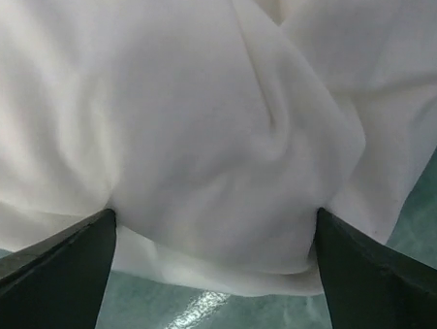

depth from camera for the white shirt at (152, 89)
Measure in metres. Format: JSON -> {"answer_m": 0.126}
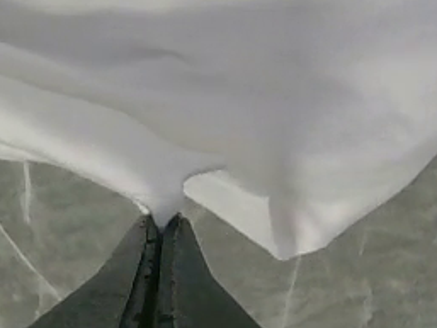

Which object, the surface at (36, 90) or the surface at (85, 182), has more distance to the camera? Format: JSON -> {"answer": "surface at (85, 182)"}
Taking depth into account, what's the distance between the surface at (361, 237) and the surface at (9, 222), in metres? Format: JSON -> {"answer_m": 0.166}
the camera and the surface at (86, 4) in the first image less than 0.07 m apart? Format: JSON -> {"answer": false}
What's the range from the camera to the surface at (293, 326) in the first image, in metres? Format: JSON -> {"answer_m": 0.229}
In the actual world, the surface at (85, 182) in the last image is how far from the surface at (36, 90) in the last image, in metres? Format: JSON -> {"answer_m": 0.070}
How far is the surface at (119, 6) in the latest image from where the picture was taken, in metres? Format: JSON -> {"answer_m": 0.232}
